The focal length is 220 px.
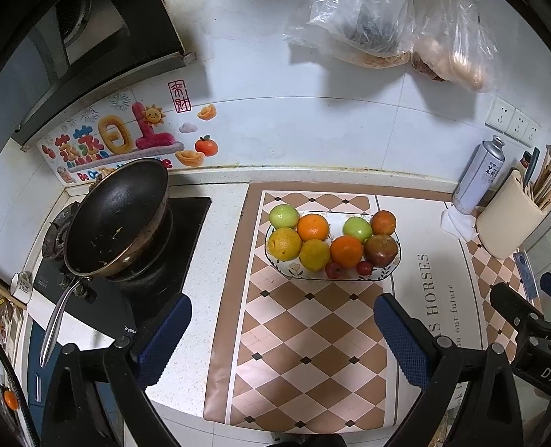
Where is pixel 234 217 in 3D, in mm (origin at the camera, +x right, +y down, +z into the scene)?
(-97, -15, 518)

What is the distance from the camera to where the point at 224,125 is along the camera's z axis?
464 mm

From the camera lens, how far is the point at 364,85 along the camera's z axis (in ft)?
1.151

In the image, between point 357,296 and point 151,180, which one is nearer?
point 357,296

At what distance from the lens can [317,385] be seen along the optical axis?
0.289 m

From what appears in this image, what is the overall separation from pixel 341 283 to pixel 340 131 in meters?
0.323

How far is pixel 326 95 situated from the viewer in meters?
0.384

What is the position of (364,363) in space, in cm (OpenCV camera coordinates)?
(14.9, 23.8, 30.2)

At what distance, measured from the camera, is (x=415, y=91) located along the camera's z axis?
1.084 feet

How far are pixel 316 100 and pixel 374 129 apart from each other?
14.7 cm

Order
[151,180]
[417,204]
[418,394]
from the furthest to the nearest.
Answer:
[417,204]
[151,180]
[418,394]

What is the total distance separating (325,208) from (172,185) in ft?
1.470

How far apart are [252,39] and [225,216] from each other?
0.394 metres

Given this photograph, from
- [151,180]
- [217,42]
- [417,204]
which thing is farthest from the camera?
[417,204]

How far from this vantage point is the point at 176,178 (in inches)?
23.38

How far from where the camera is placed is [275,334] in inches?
13.87

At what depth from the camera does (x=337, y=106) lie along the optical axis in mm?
401

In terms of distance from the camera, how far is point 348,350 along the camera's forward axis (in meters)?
0.320

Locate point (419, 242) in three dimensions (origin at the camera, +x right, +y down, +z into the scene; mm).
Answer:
(329, 41, 433)

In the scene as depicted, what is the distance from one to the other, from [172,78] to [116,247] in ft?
1.298

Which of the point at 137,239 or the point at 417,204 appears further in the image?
the point at 417,204

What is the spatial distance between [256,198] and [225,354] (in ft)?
1.188

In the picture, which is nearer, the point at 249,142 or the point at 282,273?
the point at 282,273
